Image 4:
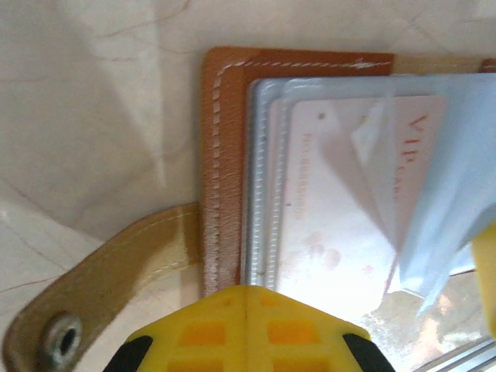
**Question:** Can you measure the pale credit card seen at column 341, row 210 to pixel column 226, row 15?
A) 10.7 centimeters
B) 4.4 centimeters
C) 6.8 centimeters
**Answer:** C

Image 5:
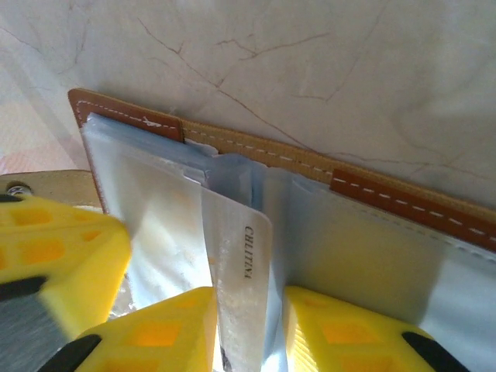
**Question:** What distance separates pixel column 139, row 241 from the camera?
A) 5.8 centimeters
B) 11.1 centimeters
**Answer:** B

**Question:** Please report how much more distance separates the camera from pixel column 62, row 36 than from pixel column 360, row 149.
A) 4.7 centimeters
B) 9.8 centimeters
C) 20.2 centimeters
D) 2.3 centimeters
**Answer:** A

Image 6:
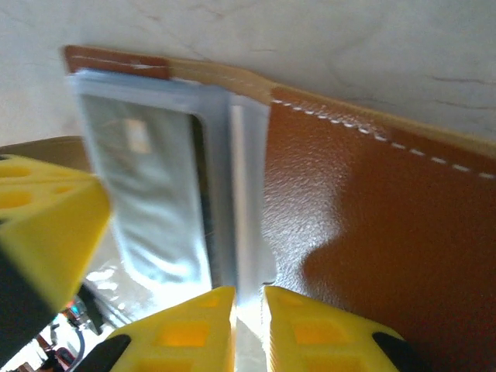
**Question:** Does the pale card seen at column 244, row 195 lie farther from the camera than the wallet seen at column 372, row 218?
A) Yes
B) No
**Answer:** A

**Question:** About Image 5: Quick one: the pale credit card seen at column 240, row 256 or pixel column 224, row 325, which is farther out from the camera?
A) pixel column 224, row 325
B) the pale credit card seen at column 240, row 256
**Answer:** A

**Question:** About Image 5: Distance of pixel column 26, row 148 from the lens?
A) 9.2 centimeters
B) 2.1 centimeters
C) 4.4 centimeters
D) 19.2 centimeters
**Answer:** D

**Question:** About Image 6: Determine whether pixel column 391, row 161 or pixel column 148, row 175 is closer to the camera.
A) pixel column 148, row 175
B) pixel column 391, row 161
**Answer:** B

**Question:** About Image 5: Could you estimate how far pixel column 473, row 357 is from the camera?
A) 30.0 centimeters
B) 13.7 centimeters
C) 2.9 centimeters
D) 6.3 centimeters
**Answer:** D

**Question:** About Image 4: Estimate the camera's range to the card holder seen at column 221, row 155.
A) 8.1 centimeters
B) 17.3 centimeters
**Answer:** A

